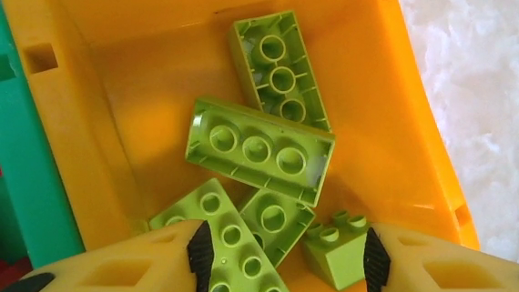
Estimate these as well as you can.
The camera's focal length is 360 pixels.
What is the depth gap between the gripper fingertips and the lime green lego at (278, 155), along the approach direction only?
6.0 cm
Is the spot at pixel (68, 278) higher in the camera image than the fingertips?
no
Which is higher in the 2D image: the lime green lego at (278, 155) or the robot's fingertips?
the lime green lego at (278, 155)
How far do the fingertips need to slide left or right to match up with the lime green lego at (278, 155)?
0.4 cm to the left
